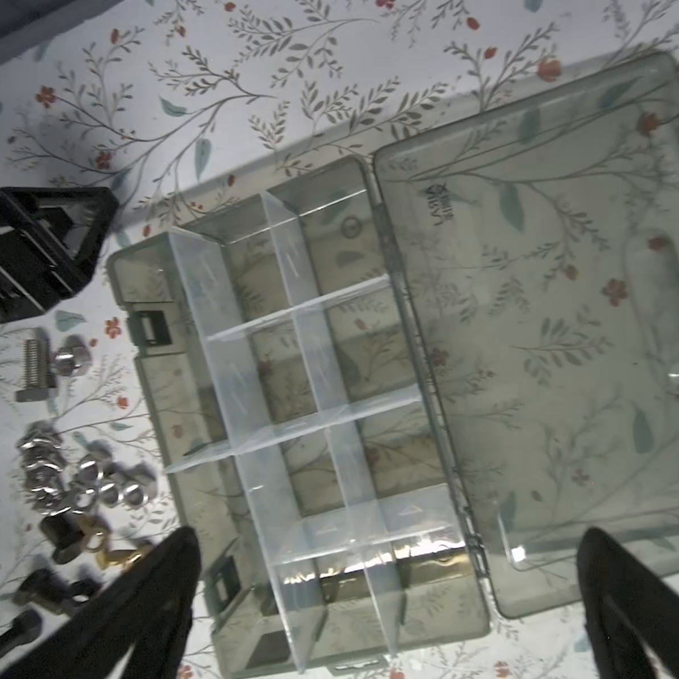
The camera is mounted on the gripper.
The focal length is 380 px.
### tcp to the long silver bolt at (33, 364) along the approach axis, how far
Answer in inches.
9

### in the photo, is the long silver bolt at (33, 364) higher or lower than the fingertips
higher

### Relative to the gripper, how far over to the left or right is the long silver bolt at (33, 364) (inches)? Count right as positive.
-12

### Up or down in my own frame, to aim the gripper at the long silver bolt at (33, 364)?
down

